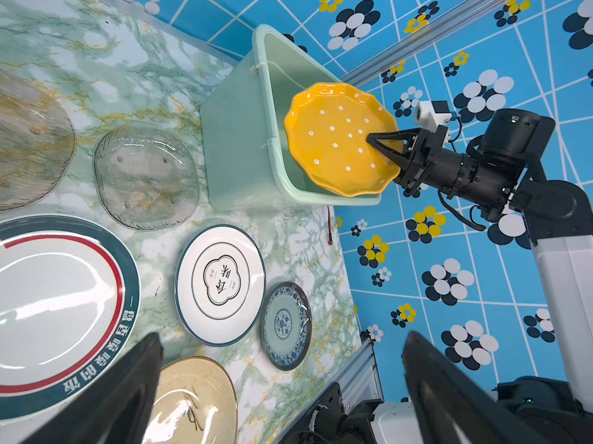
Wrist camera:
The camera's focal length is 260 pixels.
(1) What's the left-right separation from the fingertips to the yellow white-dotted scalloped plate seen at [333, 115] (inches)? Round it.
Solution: Roughly 4 in to the right for the yellow white-dotted scalloped plate seen at [333, 115].
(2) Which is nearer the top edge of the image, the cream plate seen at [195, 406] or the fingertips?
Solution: The fingertips are closer to the top edge than the cream plate seen at [195, 406].
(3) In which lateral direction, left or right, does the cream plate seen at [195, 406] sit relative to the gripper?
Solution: Left.
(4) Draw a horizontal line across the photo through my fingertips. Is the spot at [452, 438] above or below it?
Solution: In the photo, the spot at [452, 438] is below the fingertips.
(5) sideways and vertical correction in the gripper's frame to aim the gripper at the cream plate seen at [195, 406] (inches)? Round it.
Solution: In the gripper frame, pointing the fingers straight at the cream plate seen at [195, 406] calls for a shift of 5 in to the left and 13 in down.
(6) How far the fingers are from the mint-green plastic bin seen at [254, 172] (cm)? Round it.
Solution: Looks like 28 cm.
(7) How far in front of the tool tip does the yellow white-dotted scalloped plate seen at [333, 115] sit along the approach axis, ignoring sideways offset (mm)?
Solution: Approx. 385 mm.
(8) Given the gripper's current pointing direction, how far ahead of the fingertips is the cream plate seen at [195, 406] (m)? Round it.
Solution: The cream plate seen at [195, 406] is 0.14 m ahead.
